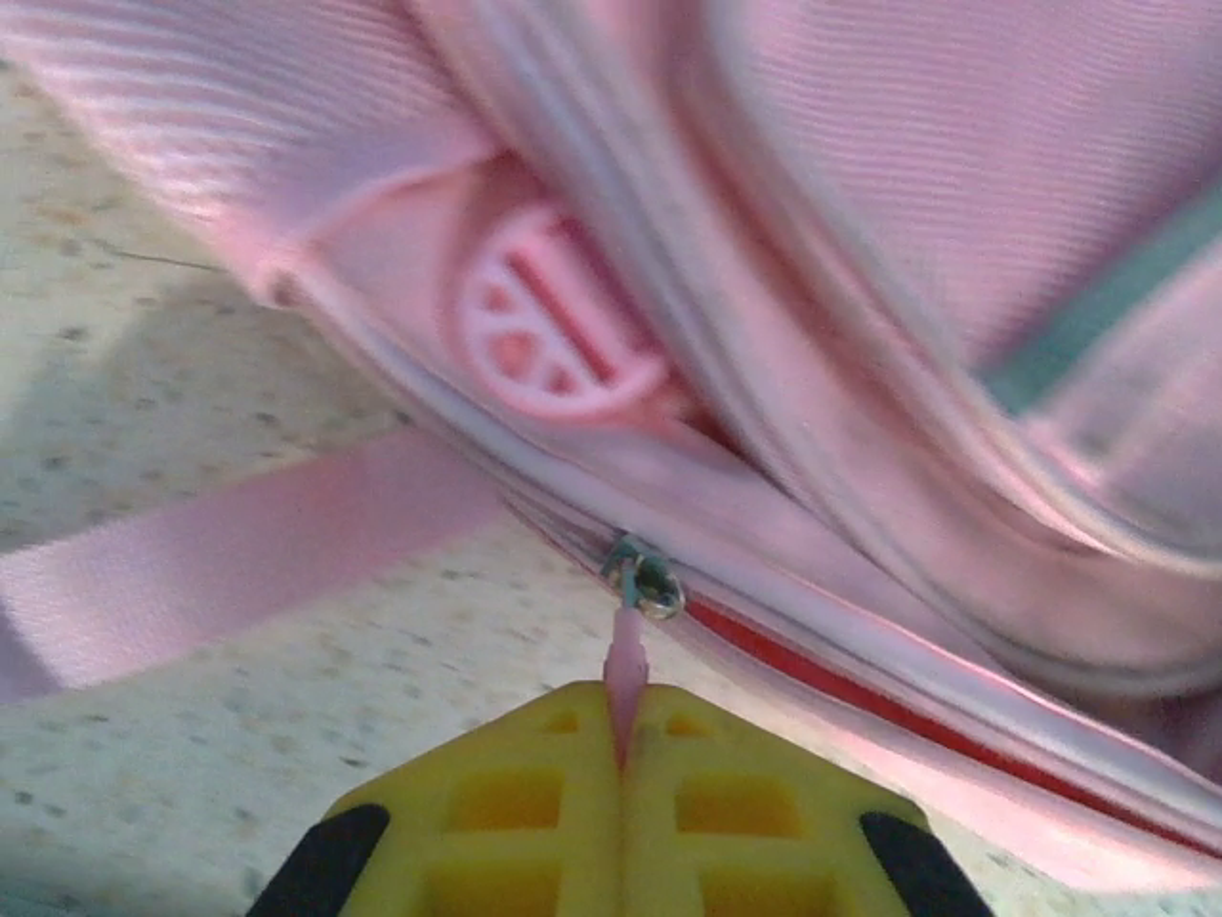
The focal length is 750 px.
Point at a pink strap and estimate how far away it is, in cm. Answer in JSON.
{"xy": [107, 602], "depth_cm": 11.6}
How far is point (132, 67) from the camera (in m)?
0.099
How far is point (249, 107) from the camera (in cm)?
10.1
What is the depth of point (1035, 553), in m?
0.131
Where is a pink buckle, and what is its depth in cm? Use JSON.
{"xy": [548, 335], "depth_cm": 11.1}
